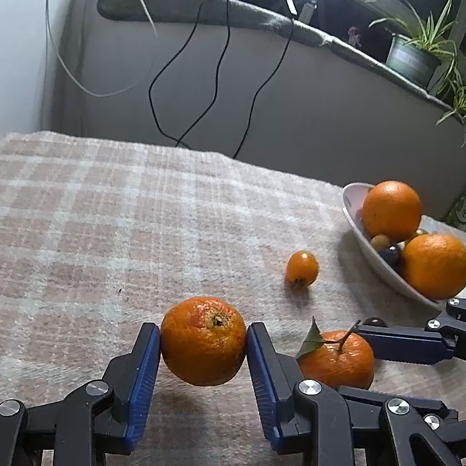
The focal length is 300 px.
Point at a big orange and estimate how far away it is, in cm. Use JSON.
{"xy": [202, 331], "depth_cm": 11.2}
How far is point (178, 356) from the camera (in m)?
0.112
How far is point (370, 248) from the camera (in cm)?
21.4
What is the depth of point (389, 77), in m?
0.487
